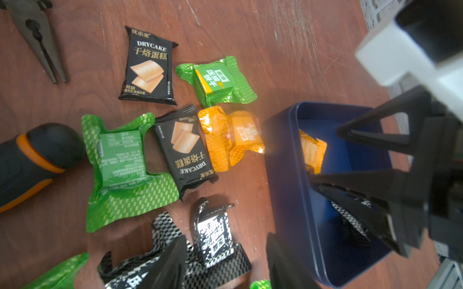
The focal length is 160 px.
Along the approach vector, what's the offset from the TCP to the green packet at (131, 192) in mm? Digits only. 43
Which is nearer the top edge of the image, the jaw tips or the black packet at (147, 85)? the black packet at (147, 85)
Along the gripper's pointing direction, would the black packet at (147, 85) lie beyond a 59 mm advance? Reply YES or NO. YES
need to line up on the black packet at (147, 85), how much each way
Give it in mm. left: 80, then up: 67
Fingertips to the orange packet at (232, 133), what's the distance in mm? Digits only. 110
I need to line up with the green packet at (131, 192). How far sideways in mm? left: 81
